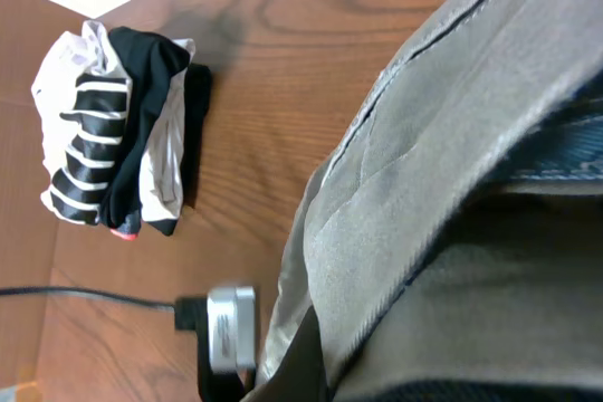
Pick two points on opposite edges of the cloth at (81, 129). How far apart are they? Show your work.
Real size ≈ 22.8 cm
Endpoints: (81, 32), (81, 223)
Size in pixels = 223 − 32 = 191 px
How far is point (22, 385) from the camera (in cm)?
79.1
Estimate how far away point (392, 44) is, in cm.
28.5
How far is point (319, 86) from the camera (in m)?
0.330
